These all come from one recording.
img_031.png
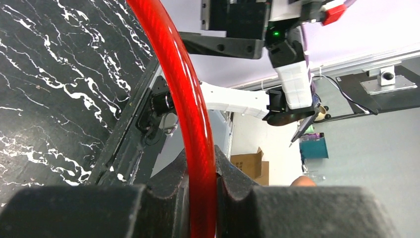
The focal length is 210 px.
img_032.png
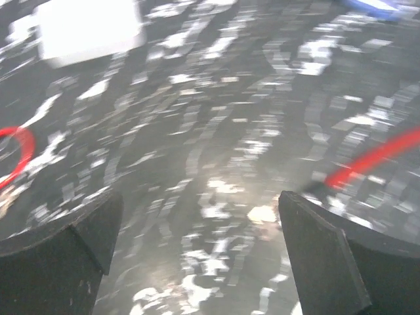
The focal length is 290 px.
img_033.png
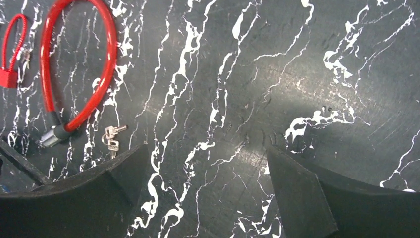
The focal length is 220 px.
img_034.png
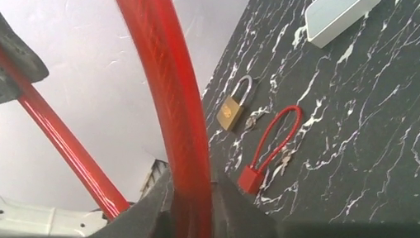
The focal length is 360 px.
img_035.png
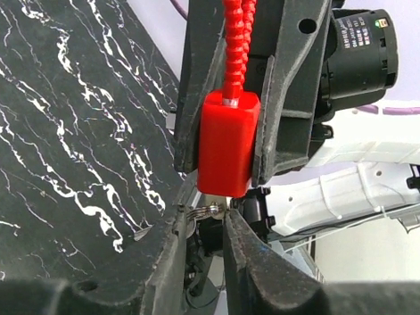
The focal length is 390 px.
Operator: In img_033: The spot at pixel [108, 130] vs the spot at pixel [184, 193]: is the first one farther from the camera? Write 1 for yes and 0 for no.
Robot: 1
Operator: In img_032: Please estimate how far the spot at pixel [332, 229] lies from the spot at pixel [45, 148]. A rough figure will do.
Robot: 32 centimetres.
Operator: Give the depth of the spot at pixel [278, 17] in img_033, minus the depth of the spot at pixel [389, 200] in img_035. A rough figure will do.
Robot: -27 centimetres.
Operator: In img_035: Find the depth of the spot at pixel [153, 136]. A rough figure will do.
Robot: 63 centimetres.
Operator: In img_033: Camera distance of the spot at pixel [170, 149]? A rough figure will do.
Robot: 28 centimetres.
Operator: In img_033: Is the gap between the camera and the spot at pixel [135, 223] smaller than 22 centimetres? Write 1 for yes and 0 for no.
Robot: 0
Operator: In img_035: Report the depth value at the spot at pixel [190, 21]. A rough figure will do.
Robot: 17 centimetres.
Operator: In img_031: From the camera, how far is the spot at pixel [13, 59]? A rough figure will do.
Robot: 34 centimetres.
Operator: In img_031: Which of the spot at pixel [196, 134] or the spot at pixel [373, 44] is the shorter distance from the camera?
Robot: The spot at pixel [196, 134].
